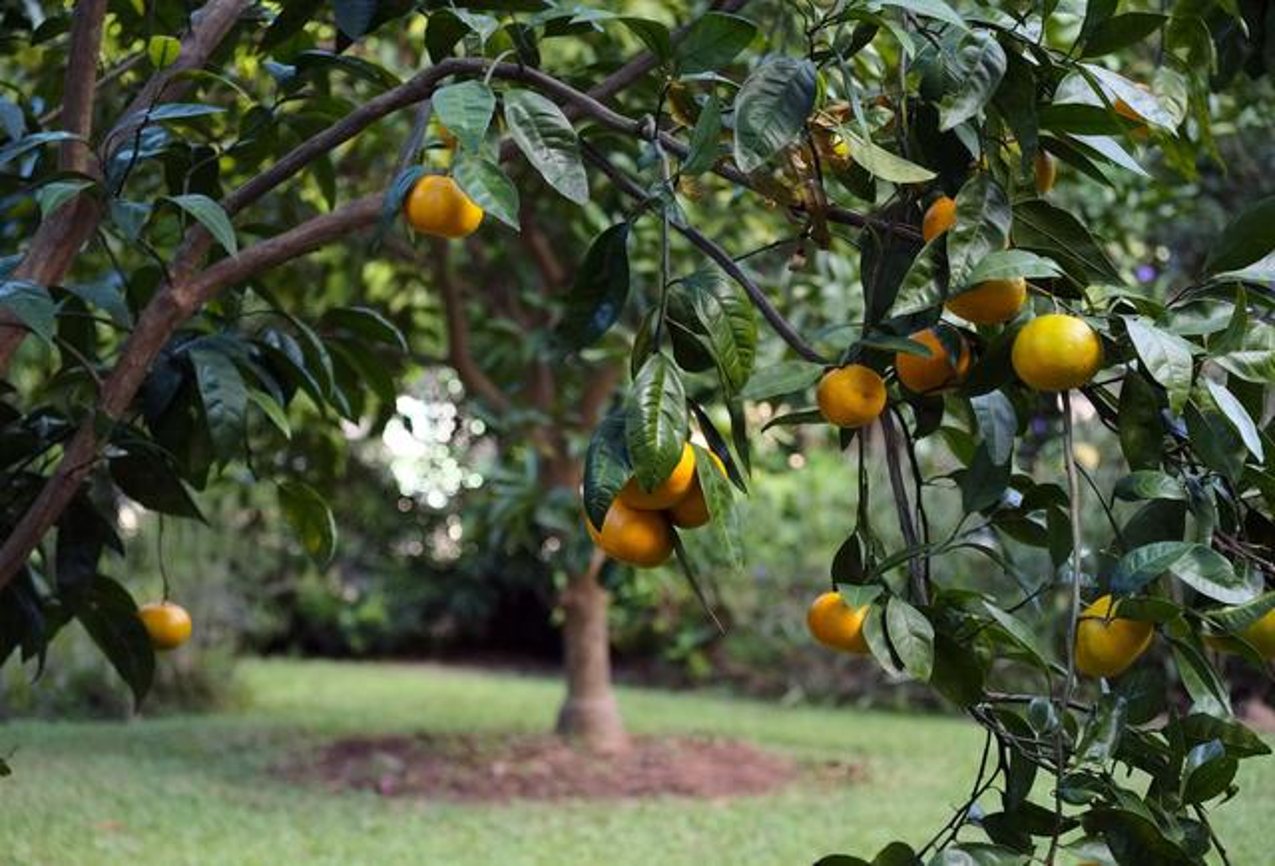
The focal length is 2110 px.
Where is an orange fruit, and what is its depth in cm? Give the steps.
Pixel: (1056, 353)
Opposite edges: (1011, 357), (1100, 351)
Size in the image = sqrt((1100 - 1011)^2 + (357 - 351)^2) = 89 px
True size: about 6.8 cm
Distance from the camera = focal length * true size / size in the image = 2110 * 6.8 / 89 = 161.2 cm
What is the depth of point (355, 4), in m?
1.950
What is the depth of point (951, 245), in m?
1.636
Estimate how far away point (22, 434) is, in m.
2.367
